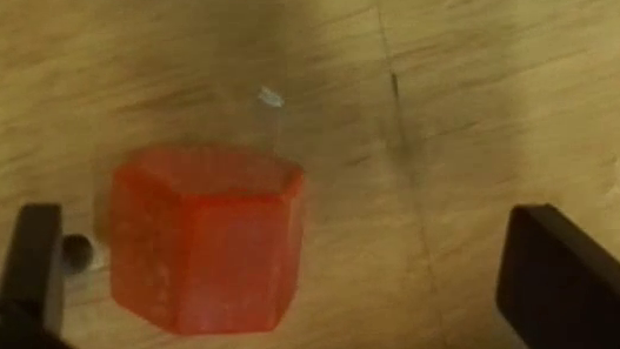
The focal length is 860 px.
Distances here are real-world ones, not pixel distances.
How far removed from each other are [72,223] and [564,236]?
9.7 cm

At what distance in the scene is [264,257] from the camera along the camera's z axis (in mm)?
161

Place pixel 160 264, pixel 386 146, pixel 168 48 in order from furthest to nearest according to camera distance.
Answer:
pixel 386 146 → pixel 168 48 → pixel 160 264

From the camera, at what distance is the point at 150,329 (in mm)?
197

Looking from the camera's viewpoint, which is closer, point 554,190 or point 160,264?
point 160,264

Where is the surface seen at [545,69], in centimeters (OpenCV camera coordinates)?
(5.2, -2.4, 21.2)

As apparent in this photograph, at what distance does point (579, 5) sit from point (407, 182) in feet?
0.180

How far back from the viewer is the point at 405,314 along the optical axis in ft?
0.717

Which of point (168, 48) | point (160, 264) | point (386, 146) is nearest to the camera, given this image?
point (160, 264)

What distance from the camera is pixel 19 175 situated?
176mm

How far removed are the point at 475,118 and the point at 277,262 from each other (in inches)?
2.76

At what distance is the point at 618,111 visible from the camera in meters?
0.222

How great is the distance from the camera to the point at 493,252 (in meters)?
0.222

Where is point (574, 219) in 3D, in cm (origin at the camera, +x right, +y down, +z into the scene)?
(6.2, 1.1, 22.7)

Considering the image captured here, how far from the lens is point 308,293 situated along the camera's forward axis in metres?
0.208

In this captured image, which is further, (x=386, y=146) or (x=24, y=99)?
(x=386, y=146)

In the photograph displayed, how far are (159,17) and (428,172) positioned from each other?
0.241 ft

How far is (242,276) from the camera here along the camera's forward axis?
0.526 feet

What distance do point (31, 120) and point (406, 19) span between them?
0.085 meters

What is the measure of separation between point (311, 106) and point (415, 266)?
0.161ft

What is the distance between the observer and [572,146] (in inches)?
8.67

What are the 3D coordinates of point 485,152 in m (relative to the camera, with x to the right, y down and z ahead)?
(0.039, -0.005, 0.213)

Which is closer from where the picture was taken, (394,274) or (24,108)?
(24,108)
